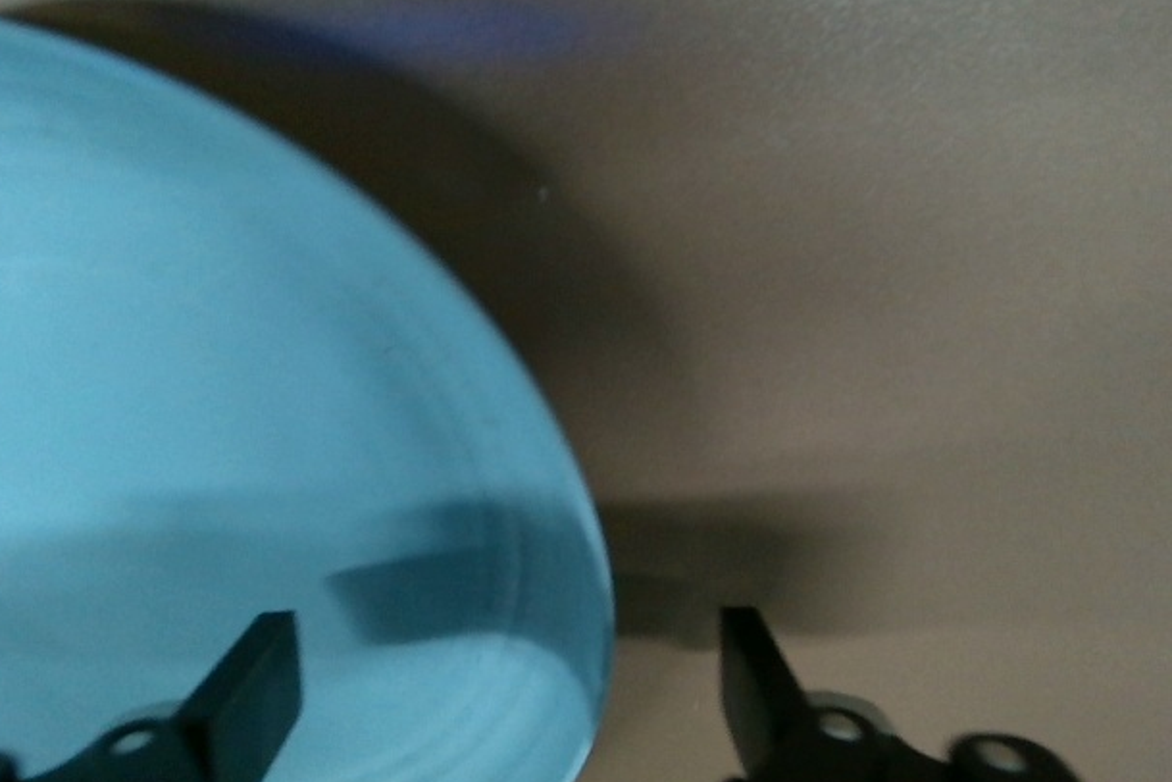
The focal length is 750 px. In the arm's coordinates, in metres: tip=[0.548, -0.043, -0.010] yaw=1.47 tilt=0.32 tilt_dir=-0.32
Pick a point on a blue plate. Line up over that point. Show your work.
Blue plate: pixel (174, 368)
Going straight down, the gripper lands at: (511, 621)
Offset right in the picture: about -0.058 m
Offset up in the picture: about 0.065 m
Picture right, in the arm's axes = (cos(yaw), sin(yaw)) = (cos(1.47), sin(1.47)) = (0.101, 0.995)
Picture up, in the arm's axes = (-sin(yaw), cos(yaw)) = (-0.995, 0.101)
Move = offset right * picture right + offset up * picture up = -0.058 * (0.101, 0.995) + 0.065 * (-0.995, 0.101) = (-0.071, -0.051) m
Goal = tip + move = (0.548, -0.043) + (-0.071, -0.051) = (0.477, -0.094) m
Distance to move = sqrt((-0.071)^2 + (-0.051)^2) = 0.087 m
Lined up to begin with (within 0.02 m)? 0.087 >= 0.02, so no
